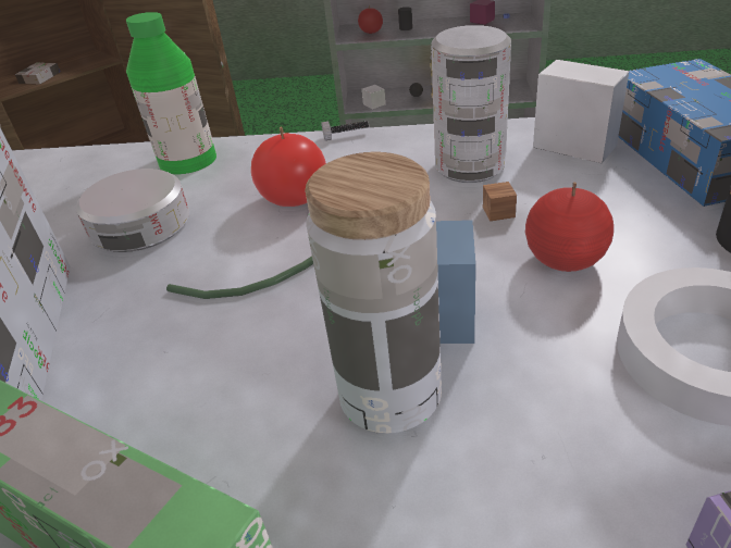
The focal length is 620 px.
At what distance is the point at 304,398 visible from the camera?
382 mm

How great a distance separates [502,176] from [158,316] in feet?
1.045

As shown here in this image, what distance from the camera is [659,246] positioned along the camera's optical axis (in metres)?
0.463

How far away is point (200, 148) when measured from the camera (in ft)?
2.028

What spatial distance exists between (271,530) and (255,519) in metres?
0.098

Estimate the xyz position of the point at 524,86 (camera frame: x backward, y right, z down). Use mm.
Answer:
(-1788, 468, -549)

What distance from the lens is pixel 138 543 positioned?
22.3cm

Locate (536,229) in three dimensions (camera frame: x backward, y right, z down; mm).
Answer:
(-429, 121, -31)

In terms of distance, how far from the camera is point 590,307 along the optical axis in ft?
1.373

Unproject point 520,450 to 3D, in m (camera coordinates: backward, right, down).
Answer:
(-0.336, 0.086, 0.097)

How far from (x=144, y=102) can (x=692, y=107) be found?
1.592 ft

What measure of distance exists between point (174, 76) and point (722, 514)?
532mm

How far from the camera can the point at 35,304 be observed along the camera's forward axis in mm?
429

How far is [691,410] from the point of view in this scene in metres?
0.338

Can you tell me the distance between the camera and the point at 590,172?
21.91 inches

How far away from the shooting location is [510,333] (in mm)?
407
